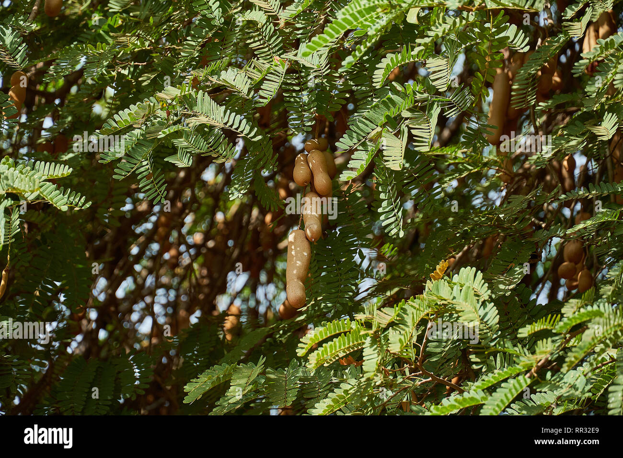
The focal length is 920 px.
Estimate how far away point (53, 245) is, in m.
1.496
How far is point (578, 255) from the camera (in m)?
1.405
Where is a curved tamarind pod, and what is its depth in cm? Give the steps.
Location: (297, 267)
Opposite edges: (295, 308), (299, 229)
Size in the image = √((299 - 295)² + (308 - 229)²) = 79 px
True size ≈ 10.0 cm
Depth = focal length × true size / size in the image = 920 × 10.0 / 79 = 116.5 cm
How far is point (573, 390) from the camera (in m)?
1.004
